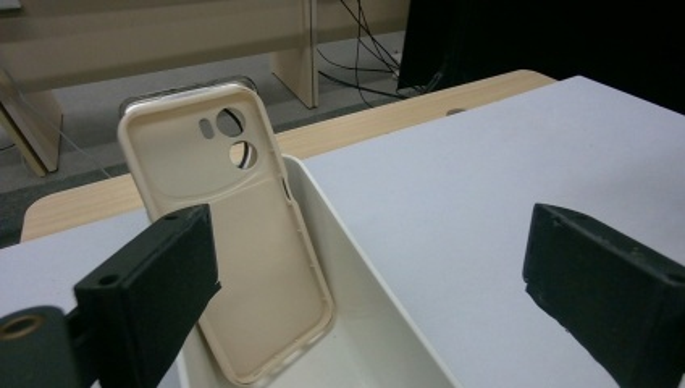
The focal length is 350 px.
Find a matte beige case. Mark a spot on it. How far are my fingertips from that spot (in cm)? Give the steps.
Where the fingertips would meet: at (371, 217), depth ≈ 11.4 cm
Matte beige case: at (196, 133), depth ≈ 19.8 cm
Forward = object depth - fingertip depth = 19.8 - 11.4 = 8.4 cm
Right of the fingertips ≈ -9.2 cm
Down from the fingertips ≈ -4.2 cm
Straight-line distance = √(forward² + right² + down²) = √(8.4² + (-9.2)² + (-4.2)²) = 13.1 cm
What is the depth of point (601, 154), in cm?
41.8
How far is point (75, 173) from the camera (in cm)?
143.3
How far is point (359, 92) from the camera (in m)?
1.96
